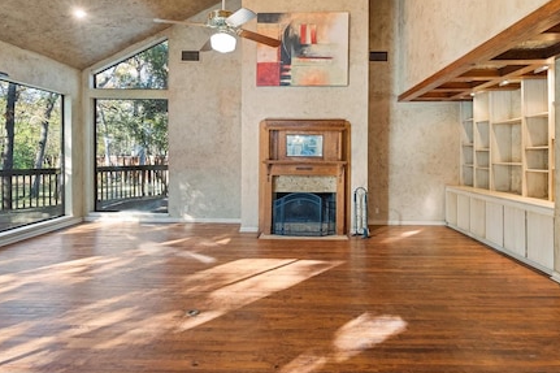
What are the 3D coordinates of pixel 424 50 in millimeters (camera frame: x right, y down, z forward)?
(2136, -2018, 5045)

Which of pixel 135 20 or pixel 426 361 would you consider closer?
pixel 426 361

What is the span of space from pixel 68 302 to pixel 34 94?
4675 millimetres

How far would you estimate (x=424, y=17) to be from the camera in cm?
504

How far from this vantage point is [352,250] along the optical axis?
538 centimetres

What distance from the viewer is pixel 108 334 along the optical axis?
2.97 meters

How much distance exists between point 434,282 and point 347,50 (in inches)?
163

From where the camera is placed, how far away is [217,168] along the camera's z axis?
7518mm

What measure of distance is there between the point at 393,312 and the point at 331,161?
3.35 metres

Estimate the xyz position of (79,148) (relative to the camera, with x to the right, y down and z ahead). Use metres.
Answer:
(-4.11, -0.81, 7.62)

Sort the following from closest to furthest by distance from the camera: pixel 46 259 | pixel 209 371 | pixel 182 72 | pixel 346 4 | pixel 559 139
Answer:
pixel 209 371, pixel 559 139, pixel 46 259, pixel 346 4, pixel 182 72

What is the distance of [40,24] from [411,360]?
6.65 m

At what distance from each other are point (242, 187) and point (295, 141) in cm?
130

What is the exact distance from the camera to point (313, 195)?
21.1 feet

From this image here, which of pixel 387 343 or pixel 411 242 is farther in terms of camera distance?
pixel 411 242

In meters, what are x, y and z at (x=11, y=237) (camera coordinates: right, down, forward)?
(-4.22, 0.77, 5.99)

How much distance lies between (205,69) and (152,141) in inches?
74.9

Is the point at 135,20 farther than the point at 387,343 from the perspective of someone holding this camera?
Yes

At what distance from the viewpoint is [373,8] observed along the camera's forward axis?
6.99 meters

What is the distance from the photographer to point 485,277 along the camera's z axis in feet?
13.4

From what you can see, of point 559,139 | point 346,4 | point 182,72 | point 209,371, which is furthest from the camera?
point 182,72

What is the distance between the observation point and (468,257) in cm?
486

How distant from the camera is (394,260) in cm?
482
